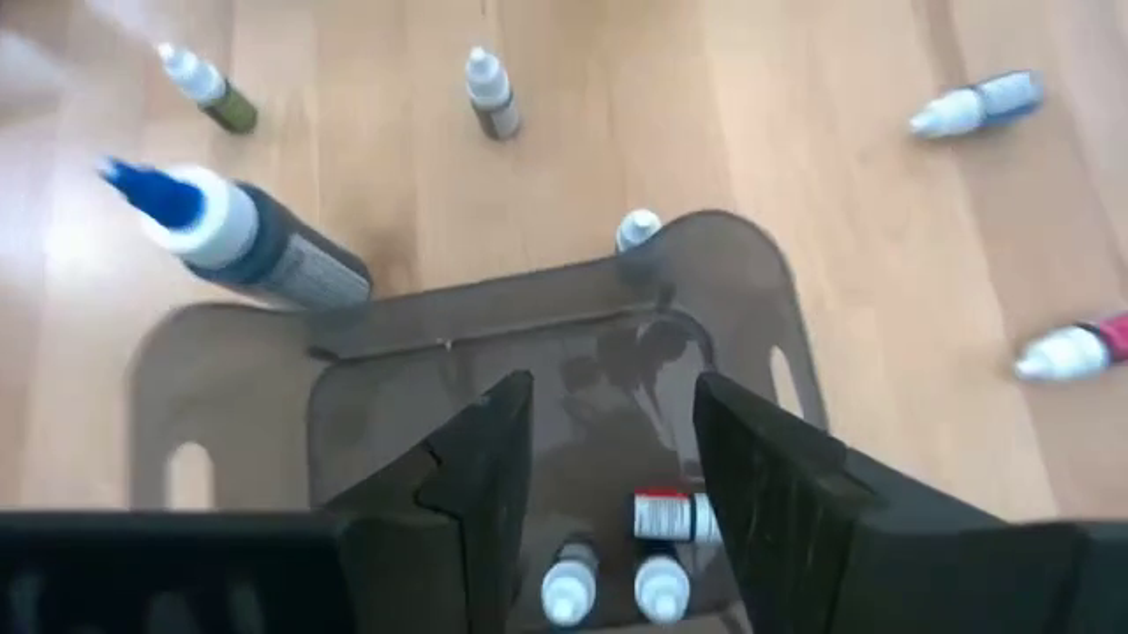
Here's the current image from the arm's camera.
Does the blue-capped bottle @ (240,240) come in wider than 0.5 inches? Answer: yes
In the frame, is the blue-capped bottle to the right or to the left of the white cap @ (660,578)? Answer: left
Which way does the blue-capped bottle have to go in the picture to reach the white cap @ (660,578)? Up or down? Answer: down
